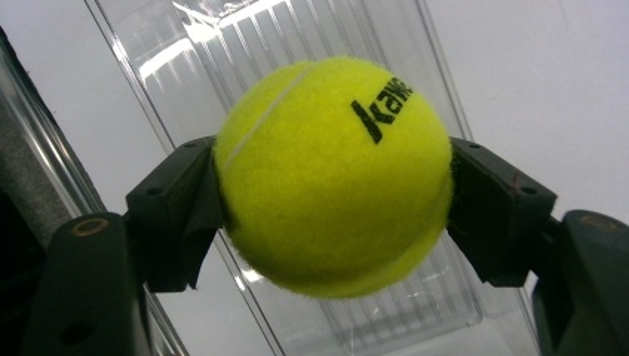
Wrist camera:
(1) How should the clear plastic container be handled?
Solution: Grip it gently by its edges, since thin plastic could crack or bend.
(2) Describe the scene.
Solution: A gripper's two jaws are on either side of a fuzzy tennis ball with dark lettering on it. Behind the ball is a transparent ribbed plastic container on a pale surface. A shiny metallic edge and a darker area are visible at the left.
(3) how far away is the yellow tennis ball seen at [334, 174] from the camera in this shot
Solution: roughly 0.071 metres
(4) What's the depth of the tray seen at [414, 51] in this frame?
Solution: roughly 0.170 metres
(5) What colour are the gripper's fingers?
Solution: Black.
